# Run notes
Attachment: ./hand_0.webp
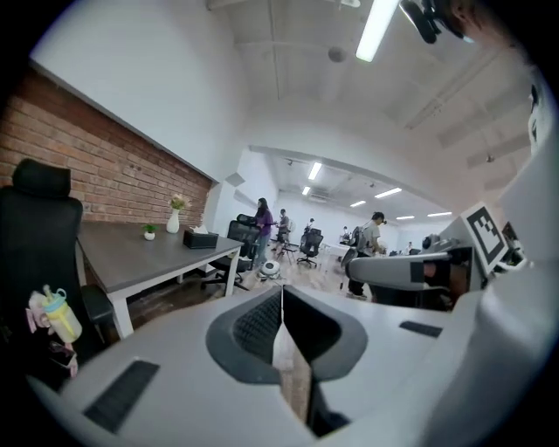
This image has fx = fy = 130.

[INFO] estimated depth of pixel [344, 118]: 169cm
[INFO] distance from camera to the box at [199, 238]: 75cm
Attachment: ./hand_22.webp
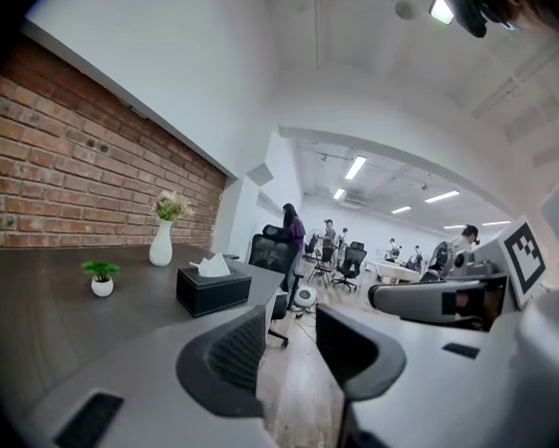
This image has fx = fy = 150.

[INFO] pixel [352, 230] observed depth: 421cm
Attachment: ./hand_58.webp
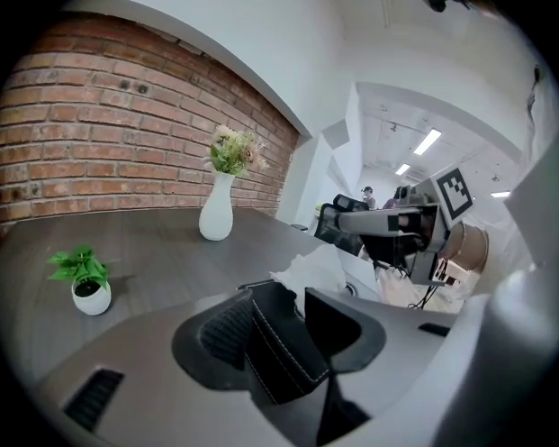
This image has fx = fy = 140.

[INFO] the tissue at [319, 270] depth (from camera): 19cm
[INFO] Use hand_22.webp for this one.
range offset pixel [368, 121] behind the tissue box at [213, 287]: 91cm
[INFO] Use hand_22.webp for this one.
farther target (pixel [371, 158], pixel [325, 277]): pixel [325, 277]
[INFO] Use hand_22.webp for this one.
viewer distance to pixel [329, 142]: 152cm
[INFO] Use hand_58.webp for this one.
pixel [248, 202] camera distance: 87cm
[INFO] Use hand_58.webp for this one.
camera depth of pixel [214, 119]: 48cm
